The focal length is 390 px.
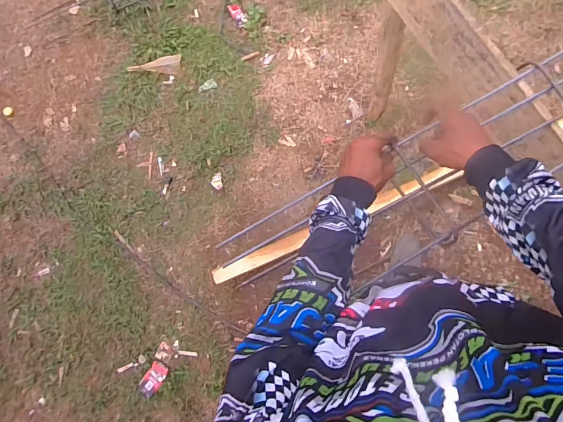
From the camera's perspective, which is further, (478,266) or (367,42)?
(367,42)

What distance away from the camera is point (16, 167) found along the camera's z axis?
165.2 centimetres

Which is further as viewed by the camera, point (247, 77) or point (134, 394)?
point (247, 77)

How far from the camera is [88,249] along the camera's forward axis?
1.570 m

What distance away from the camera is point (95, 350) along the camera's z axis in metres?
1.501

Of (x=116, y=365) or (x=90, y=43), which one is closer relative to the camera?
(x=116, y=365)

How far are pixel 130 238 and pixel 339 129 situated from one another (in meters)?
0.927

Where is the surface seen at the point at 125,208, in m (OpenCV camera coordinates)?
(-0.627, -0.008, 1.576)

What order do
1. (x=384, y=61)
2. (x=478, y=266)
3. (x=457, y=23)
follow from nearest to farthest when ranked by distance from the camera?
(x=457, y=23), (x=384, y=61), (x=478, y=266)

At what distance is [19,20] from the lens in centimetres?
174.5

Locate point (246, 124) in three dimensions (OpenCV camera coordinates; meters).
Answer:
(-0.143, -0.347, 1.586)

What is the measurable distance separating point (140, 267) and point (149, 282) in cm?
7.3

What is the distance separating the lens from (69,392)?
147.9 centimetres

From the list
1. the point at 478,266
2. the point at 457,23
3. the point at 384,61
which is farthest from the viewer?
the point at 478,266

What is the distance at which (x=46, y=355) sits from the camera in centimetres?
152.4

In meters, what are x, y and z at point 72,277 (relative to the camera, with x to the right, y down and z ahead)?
(-0.828, 0.262, 1.558)

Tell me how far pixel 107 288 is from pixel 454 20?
4.748 feet

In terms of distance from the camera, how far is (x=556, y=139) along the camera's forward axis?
2.078 feet

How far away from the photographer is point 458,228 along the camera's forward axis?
138.0 centimetres

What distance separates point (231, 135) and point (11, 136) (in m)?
0.948

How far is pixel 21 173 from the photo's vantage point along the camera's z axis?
1.653 metres

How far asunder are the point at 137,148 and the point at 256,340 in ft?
4.535

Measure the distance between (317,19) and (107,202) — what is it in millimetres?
1146
